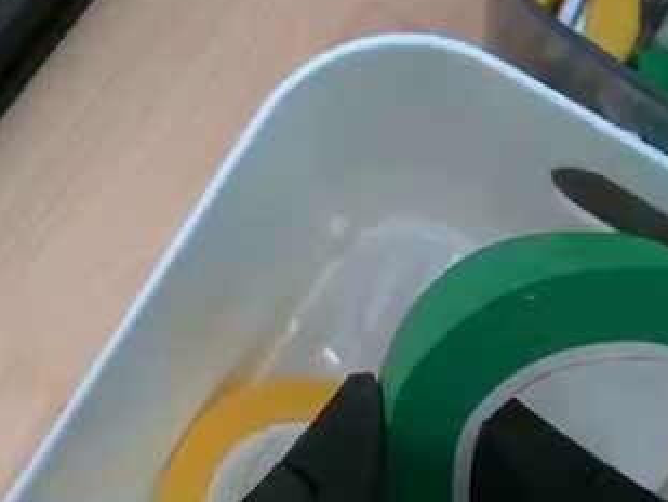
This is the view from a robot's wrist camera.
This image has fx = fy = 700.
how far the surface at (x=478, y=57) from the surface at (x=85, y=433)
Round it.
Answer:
3 in
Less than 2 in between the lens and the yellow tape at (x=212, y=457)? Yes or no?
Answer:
no
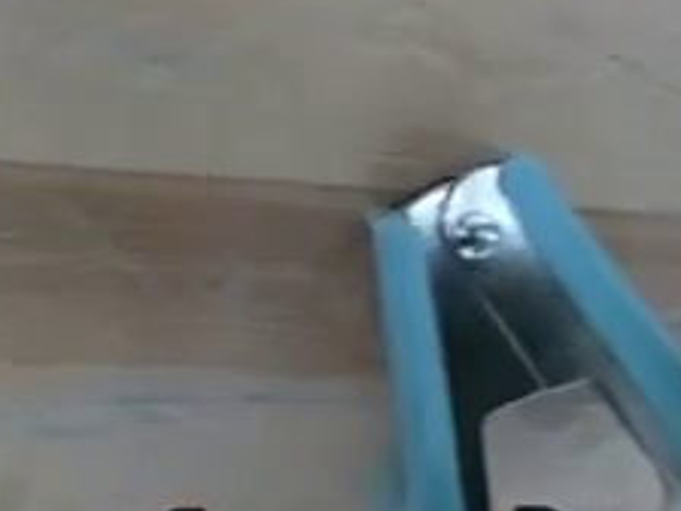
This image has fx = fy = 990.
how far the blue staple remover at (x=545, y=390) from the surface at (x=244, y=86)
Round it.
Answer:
2 in
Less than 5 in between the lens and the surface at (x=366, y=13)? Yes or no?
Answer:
yes
